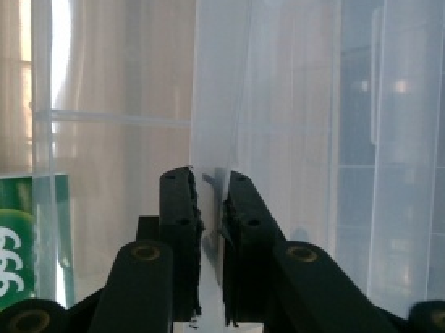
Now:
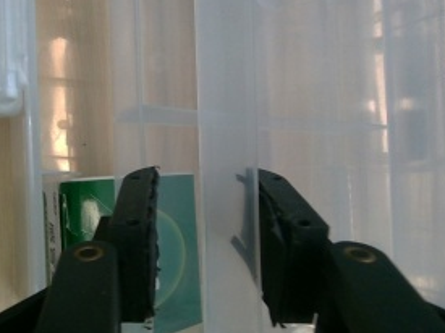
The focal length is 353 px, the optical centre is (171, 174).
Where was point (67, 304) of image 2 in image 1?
on the gripper
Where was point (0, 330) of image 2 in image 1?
on the gripper
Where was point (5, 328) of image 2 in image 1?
on the gripper
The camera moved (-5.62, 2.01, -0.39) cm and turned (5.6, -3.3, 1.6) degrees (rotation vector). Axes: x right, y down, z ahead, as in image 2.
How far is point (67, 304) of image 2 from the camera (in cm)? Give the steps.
In image 1: it moves with the camera, so can't triangulate
Estimated depth: about 5.9 cm
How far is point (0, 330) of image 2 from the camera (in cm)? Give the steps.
In image 1: it moves with the camera, so can't triangulate
Estimated depth: about 6.2 cm
